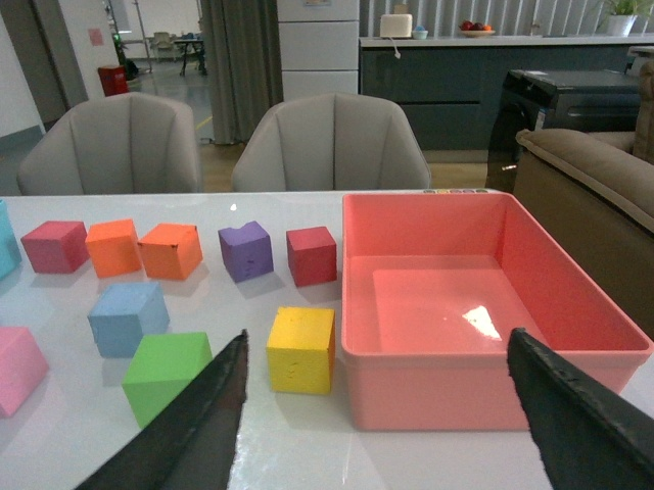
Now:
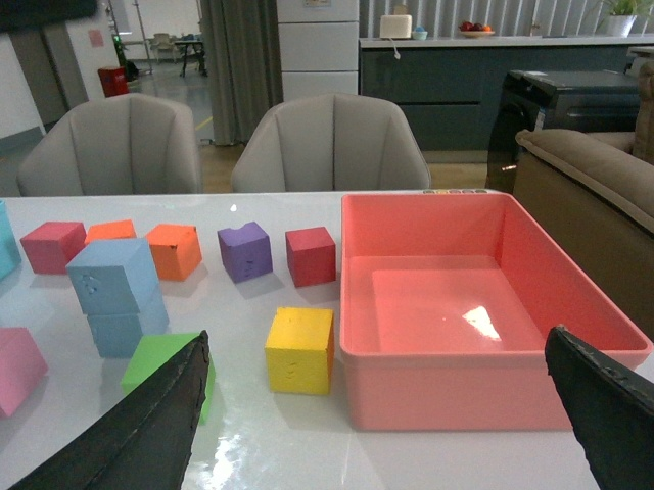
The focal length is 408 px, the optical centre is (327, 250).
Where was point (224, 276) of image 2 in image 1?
[224, 275]
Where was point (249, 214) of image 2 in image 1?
[250, 214]
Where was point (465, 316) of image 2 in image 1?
[466, 316]
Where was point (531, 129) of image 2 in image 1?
[532, 128]
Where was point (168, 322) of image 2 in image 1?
[168, 321]
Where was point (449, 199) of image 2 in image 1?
[449, 199]
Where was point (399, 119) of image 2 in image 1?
[399, 119]
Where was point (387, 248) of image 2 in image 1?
[388, 248]
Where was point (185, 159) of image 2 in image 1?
[185, 158]
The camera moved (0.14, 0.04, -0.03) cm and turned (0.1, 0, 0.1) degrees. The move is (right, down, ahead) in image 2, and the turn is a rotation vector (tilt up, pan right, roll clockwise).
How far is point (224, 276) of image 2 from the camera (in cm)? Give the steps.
In image 1: (224, 275)
Lens distortion: small
Without the rotation = (224, 275) rotated by (-0.1, 0, -0.1) degrees = (224, 276)
Disparity in x = 224 − 224 = 0 px, too small to triangulate
Estimated depth ≈ 60.3 cm
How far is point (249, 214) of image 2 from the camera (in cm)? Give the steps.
In image 1: (250, 214)
Lens distortion: small
Without the rotation = (250, 214) rotated by (-0.1, 0, -0.1) degrees = (250, 215)
Disparity in x = 250 − 249 = 1 px, too small to triangulate
Estimated depth ≈ 78.4 cm
